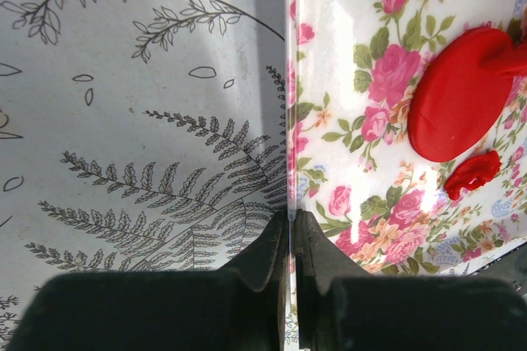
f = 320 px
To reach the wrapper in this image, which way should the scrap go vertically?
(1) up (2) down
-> 1
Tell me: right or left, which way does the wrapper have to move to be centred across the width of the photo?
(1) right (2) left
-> 2
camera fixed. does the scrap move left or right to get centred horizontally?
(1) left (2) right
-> 1
